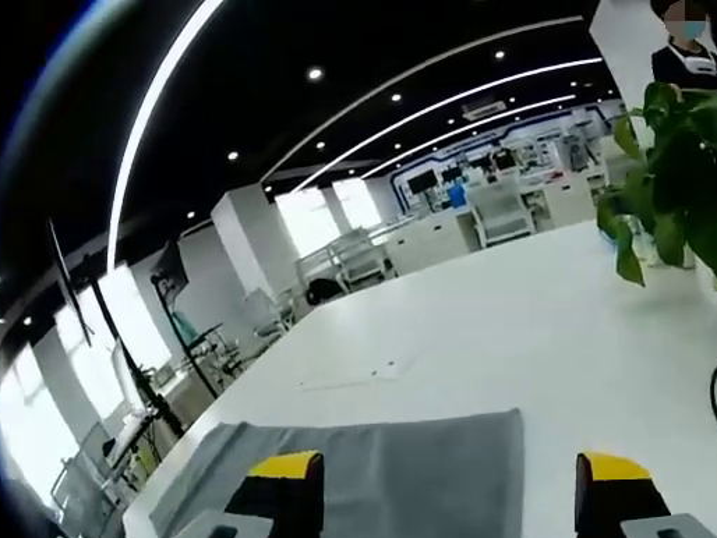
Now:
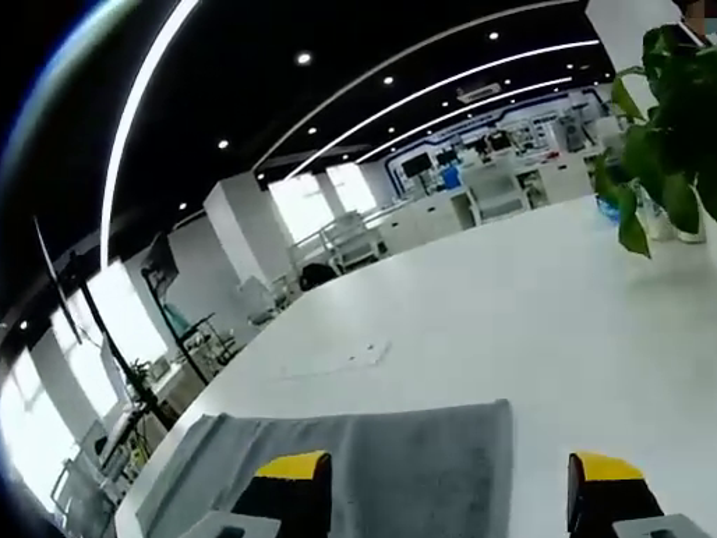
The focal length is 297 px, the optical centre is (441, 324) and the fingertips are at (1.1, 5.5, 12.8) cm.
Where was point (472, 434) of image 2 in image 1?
[487, 440]
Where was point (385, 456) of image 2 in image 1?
[410, 462]
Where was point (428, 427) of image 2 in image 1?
[448, 434]
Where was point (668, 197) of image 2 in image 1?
[658, 236]
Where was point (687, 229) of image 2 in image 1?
[673, 263]
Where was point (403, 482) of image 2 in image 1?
[426, 487]
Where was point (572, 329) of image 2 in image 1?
[573, 348]
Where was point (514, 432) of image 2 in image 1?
[525, 438]
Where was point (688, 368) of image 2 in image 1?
[675, 383]
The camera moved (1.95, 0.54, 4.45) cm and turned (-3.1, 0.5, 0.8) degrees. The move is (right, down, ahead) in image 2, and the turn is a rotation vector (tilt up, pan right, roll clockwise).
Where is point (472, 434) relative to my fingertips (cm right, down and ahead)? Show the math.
Same point in image 1: (487, 440)
Lens distortion: too large to triangulate
Depth ≈ 23.2 cm
Right of the camera ≈ 2.6 cm
Down from the camera ≈ 9.1 cm
Offset = (right, down, depth) - fingertips = (2.6, 9.1, 23.2) - (1.1, 5.5, 12.8) = (1.5, 3.6, 10.4) cm
Between the fingers? no
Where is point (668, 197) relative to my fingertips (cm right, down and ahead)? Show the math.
Same point in image 1: (658, 236)
Lens distortion: too large to triangulate
Depth ≈ 18.9 cm
Right of the camera ≈ 20.5 cm
Down from the camera ≈ -11.5 cm
Offset = (right, down, depth) - fingertips = (20.5, -11.5, 18.9) - (1.1, 5.5, 12.8) = (19.4, -17.0, 6.1) cm
Between the fingers? no
